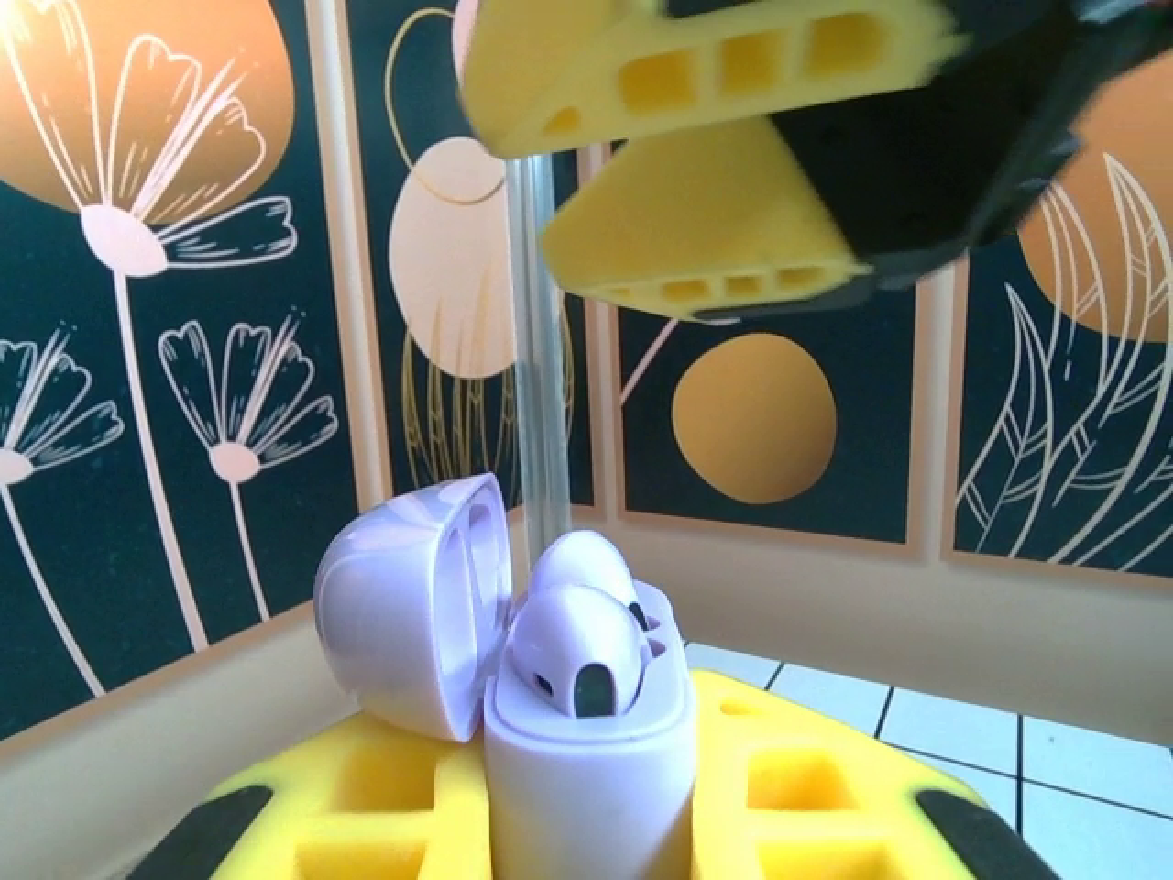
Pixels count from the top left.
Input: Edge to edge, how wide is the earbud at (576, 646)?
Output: 1.3 cm.
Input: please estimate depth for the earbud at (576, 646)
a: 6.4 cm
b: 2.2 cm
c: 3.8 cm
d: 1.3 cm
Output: a
